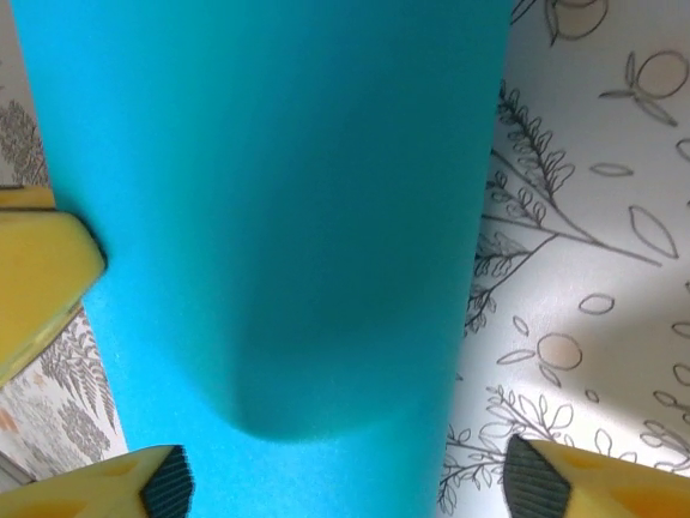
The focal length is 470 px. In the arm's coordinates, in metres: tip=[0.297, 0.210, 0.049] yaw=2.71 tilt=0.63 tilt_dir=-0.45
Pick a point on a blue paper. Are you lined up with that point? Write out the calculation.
Blue paper: pixel (282, 239)
Going straight down, the gripper lands at: (376, 434)
Error right in the picture ≈ -0.017 m
Error up in the picture ≈ 0.043 m
Picture right, in the arm's axes = (cos(yaw), sin(yaw)) = (cos(2.71), sin(2.71)) = (-0.908, 0.418)
Picture up, in the arm's axes = (-sin(yaw), cos(yaw)) = (-0.418, -0.908)
Move = error right × picture right + error up × picture up = -0.017 × (-0.908, 0.418) + 0.043 × (-0.418, -0.908) = (-0.003, -0.046) m
New position = tip + move = (0.297, 0.210) + (-0.003, -0.046) = (0.294, 0.164) m
Distance to move = √((-0.003)² + (-0.046)²) = 0.046 m
Lined up (within 0.02 m)? 0.046 ≥ 0.02, so no
